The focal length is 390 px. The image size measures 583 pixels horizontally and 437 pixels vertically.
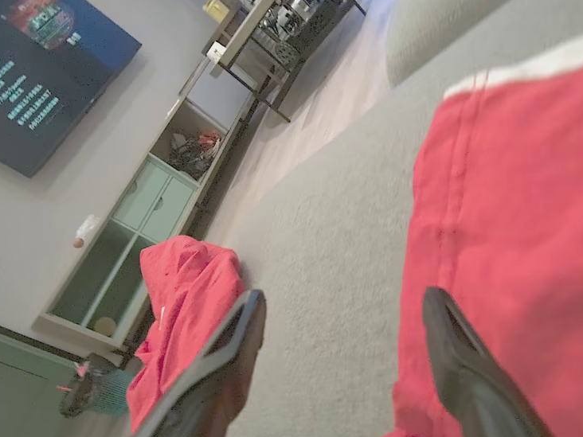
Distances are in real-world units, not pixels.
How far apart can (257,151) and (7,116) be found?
132.9 centimetres

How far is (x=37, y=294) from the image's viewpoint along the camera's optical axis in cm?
215.1

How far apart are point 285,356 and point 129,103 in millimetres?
2879

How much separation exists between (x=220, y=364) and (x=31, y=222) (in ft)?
8.417

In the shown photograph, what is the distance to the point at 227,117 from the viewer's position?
108.27 inches

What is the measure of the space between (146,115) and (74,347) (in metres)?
1.547

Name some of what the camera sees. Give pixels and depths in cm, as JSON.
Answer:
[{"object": "wall-mounted television", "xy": [10, 59], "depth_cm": 242.6}, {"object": "low cabinet", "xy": [145, 218], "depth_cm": 221.8}]

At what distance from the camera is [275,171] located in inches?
77.31

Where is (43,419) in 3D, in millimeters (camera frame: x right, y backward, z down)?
(-1488, -2364, 1207)

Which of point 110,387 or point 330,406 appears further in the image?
point 110,387

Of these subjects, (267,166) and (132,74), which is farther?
(132,74)

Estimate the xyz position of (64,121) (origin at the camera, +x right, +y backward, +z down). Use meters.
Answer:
(-1.292, -2.474, -0.549)

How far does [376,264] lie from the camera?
22.5cm

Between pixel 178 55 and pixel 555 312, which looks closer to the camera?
pixel 555 312

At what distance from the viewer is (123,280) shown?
2.123 m

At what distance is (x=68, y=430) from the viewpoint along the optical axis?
238.6 centimetres

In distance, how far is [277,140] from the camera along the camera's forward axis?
2257mm

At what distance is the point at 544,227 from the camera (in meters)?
0.100
